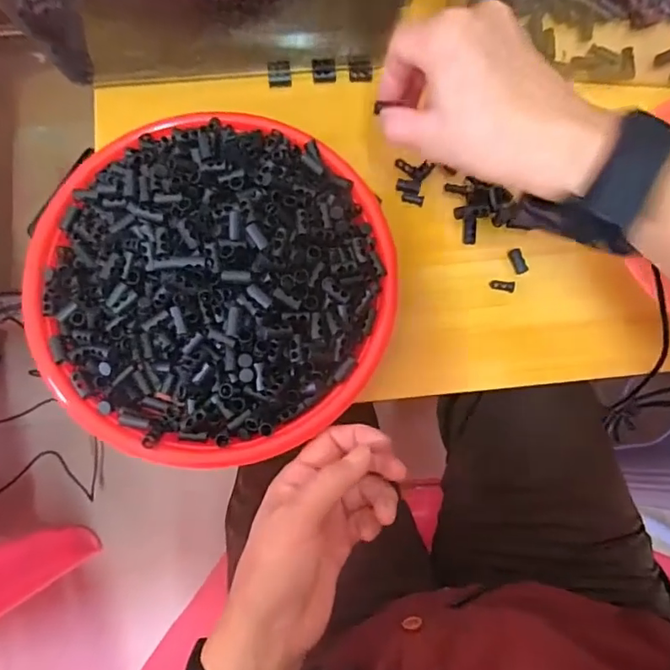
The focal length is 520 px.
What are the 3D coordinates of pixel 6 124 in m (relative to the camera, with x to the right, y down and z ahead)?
(-0.423, -0.271, 0.668)

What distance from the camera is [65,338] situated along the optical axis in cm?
33.5

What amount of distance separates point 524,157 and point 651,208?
60 mm

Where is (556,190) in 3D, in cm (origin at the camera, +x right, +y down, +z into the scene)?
(10.4, -6.8, 24.4)

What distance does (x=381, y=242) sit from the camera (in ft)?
1.16

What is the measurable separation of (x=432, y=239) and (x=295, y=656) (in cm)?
28.3

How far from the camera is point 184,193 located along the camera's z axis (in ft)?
1.10

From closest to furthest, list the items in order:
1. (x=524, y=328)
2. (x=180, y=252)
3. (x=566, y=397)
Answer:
(x=180, y=252), (x=524, y=328), (x=566, y=397)

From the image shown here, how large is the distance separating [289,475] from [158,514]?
620 millimetres

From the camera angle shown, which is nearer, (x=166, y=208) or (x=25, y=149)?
(x=166, y=208)

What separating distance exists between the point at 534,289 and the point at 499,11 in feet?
0.60

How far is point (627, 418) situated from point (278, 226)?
59.9cm

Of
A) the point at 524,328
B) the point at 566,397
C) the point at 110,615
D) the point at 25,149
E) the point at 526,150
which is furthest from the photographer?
the point at 110,615

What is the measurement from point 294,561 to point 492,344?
0.20m

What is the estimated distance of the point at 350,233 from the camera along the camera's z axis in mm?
352

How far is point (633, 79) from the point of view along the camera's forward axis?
16.25 inches

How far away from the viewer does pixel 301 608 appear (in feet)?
0.92

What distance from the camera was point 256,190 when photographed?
33.8cm

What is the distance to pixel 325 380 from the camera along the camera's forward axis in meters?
0.34

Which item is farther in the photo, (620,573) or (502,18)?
(620,573)

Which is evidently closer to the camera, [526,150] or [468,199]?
[526,150]

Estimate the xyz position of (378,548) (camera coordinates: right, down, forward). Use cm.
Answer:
(4.0, 19.9, 48.3)

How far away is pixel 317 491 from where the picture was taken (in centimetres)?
28.8
